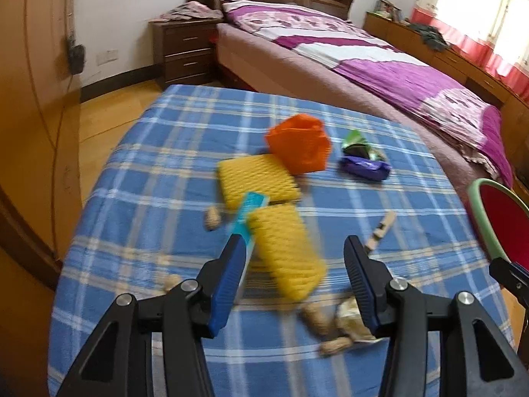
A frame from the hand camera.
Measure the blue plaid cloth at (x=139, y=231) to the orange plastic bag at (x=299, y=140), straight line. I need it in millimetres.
Close to 202 mm.
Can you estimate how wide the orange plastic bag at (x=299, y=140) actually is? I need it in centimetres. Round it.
Somewhere near 7 cm.
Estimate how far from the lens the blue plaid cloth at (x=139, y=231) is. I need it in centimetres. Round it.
Its depth is about 20 cm.
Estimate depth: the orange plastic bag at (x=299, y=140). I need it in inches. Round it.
The camera is 11 in from the orange plastic bag at (x=299, y=140).
